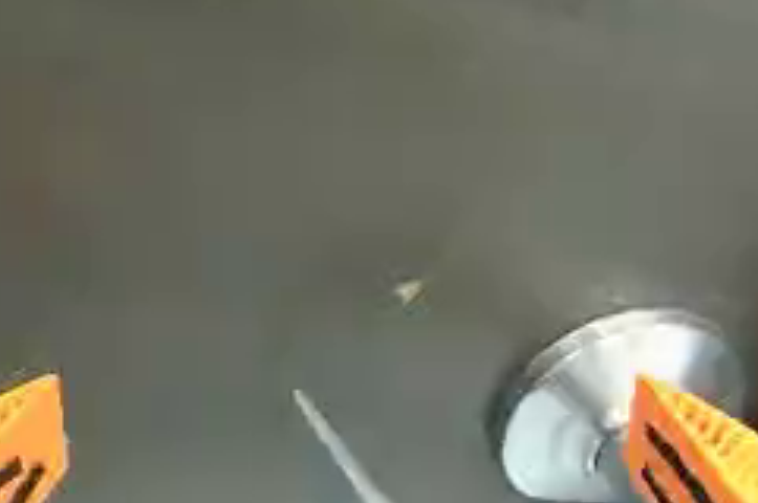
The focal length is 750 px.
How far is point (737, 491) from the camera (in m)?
0.134
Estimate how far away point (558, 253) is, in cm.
22.6
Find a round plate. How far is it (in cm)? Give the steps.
Pixel: (564, 410)
Edges: (526, 493), (697, 317)
Apparent span = sqrt((697 - 526)^2 + (493 - 317)^2) = 245 px
Actual span: about 8.5 cm
Distance = focal length * actual span / apparent span = 750 * 8.5 / 245 = 26.0 cm
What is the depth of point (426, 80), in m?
0.193
